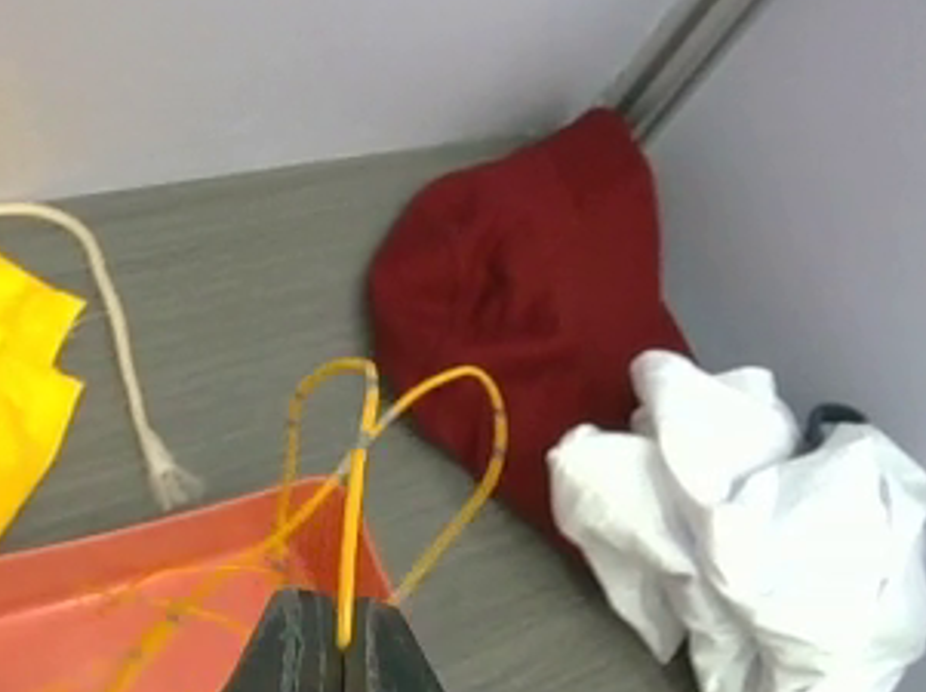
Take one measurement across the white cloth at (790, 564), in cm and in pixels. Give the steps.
Actual size ≈ 18.9 cm
Opposite edges: (632, 379), (894, 685)
Apparent size = sqrt((894 - 632)^2 + (685 - 379)^2) = 403 px
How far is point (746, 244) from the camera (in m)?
0.679
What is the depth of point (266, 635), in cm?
12.4
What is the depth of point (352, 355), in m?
0.590
